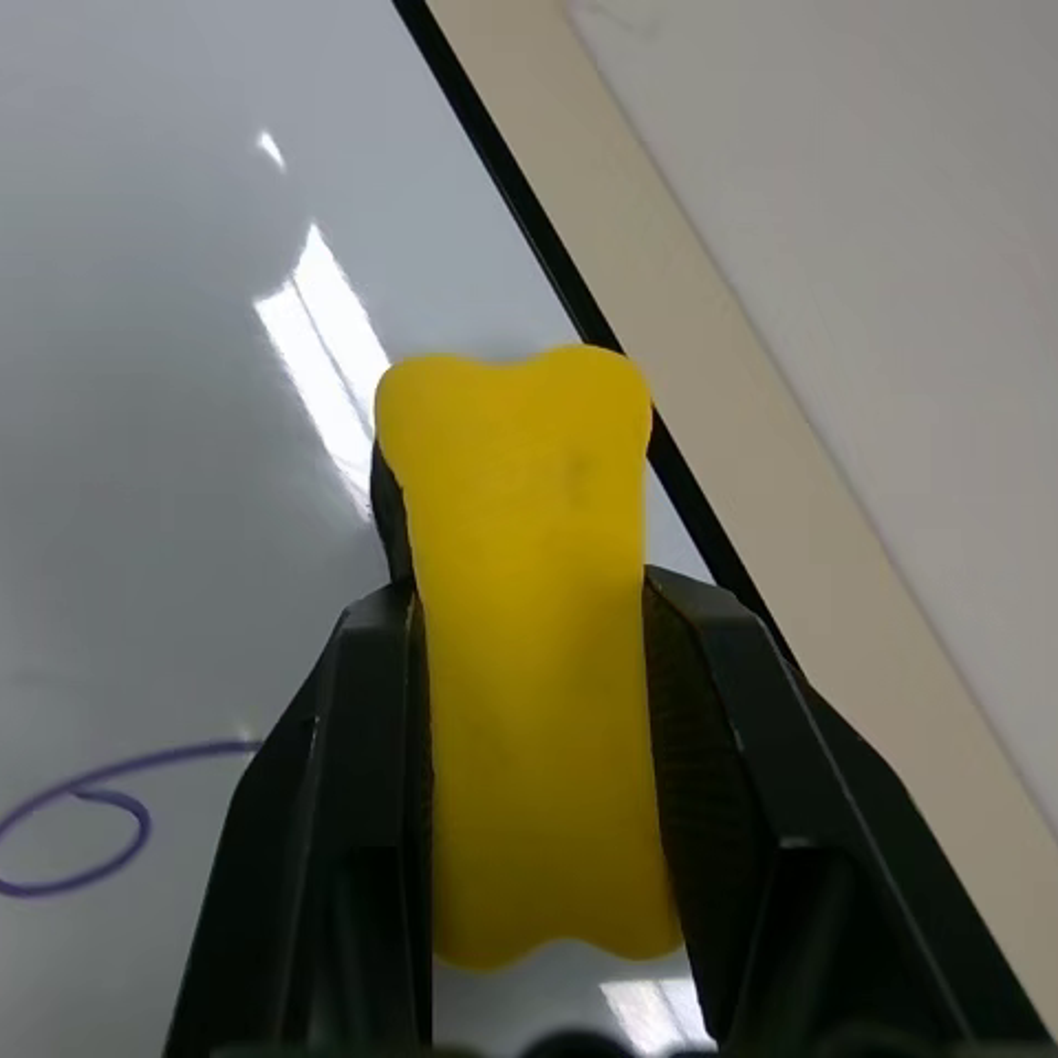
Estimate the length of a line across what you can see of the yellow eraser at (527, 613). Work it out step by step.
True size: about 6.1 cm
Endpoints: (510, 362), (550, 942)
Apparent size = sqrt((550 - 510)^2 + (942 - 362)^2) = 581 px
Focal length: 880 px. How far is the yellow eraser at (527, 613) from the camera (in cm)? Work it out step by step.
Depth = focal length * true size / apparent size = 880 * 6.1 / 581 = 9.2 cm
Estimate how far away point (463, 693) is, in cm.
8.8
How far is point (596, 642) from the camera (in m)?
0.090
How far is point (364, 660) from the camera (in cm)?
7.5
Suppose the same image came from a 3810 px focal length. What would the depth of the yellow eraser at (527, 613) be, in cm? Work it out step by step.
Depth = focal length * true size / apparent size = 3810 * 6.1 / 581 = 40.0 cm
